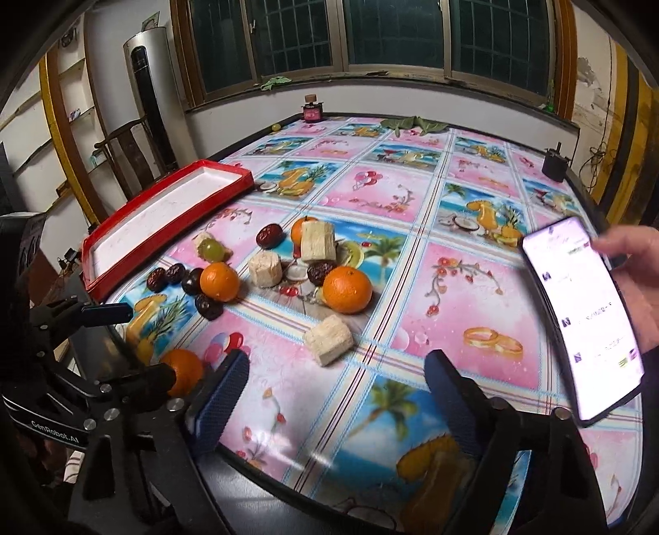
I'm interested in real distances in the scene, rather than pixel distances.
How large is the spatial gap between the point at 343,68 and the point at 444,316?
1620mm

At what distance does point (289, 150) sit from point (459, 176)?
13.52 inches

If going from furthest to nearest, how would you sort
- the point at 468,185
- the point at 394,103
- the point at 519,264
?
the point at 394,103
the point at 468,185
the point at 519,264

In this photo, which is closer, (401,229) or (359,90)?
(401,229)

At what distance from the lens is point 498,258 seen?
225 millimetres

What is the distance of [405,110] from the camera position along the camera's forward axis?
111.6 cm

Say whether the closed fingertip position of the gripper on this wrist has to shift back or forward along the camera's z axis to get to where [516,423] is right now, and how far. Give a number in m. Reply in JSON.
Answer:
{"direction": "back", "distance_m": 0.074}

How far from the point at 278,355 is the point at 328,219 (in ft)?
0.55

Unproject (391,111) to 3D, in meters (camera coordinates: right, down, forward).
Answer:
(0.303, -0.956, 1.150)

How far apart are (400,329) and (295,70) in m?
1.84

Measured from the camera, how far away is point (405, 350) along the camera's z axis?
173mm

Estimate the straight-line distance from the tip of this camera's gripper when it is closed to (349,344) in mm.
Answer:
34

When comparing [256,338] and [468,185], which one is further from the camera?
[468,185]

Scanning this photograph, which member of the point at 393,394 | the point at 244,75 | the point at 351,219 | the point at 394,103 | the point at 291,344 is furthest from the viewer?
the point at 244,75

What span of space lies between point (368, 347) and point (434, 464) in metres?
0.10

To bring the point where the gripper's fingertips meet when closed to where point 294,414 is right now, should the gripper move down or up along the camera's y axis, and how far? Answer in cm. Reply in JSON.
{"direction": "down", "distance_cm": 4.8}

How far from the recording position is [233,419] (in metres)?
0.14

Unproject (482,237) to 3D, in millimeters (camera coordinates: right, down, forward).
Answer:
(163, -51, 247)

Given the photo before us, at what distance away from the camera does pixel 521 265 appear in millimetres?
215

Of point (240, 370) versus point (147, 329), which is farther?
point (147, 329)

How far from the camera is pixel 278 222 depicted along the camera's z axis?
0.964ft

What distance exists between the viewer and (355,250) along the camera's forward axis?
0.25m

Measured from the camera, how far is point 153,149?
1.34 m

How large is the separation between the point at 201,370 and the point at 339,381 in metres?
0.10

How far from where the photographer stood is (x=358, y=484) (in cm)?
11.3

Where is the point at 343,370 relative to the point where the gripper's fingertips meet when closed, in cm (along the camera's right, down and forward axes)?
(0.4, 2.3, 3.8)

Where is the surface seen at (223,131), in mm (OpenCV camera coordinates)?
(-898, -1199, 1598)
